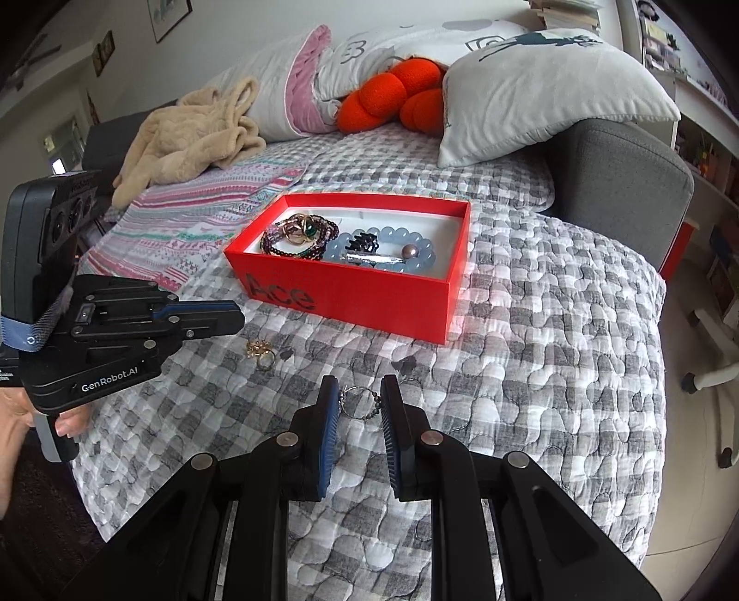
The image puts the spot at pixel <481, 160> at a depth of 0.382 m.
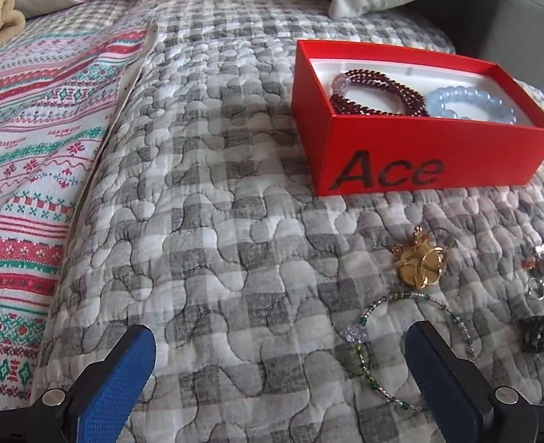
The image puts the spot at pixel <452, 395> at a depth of 0.070 m.
